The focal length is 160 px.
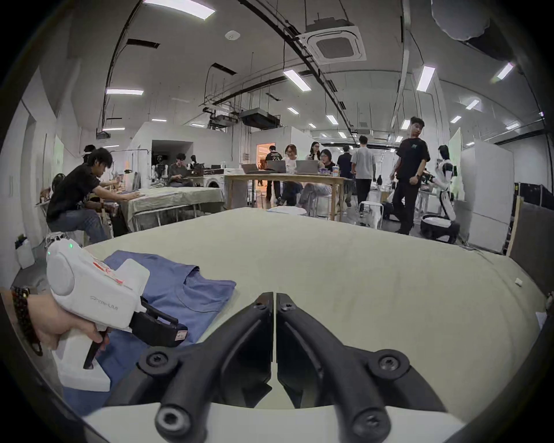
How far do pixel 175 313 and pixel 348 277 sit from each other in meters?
0.398

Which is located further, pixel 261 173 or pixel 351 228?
pixel 261 173

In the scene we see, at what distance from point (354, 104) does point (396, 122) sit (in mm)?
2136

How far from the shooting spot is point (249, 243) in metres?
0.585

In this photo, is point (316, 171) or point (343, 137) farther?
point (343, 137)

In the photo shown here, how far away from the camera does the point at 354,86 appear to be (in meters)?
4.681

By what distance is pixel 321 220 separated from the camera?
92.4cm

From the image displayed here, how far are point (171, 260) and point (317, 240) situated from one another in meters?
0.516

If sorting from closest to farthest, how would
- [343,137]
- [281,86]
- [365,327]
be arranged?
1. [365,327]
2. [281,86]
3. [343,137]

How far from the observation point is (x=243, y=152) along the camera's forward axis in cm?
723.9

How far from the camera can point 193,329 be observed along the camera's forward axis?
0.211 m

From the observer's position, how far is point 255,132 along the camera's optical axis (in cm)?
718.7

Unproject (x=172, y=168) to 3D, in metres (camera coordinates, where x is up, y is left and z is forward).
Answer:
(1.208, 2.398, 3.136)

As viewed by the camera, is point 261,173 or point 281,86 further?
point 281,86

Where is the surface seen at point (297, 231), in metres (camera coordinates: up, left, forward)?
(-0.044, -0.092, 0.724)

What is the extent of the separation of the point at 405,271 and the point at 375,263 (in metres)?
0.103

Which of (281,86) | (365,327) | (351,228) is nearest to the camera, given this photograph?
(365,327)

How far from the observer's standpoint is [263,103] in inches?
262.94

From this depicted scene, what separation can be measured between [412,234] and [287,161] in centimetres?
237.4

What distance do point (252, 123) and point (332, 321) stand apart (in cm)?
755.1

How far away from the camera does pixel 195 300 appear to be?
27.7cm

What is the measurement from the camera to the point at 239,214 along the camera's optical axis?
1.027 m

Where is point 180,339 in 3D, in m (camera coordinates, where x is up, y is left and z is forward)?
(-0.172, 0.140, 0.171)
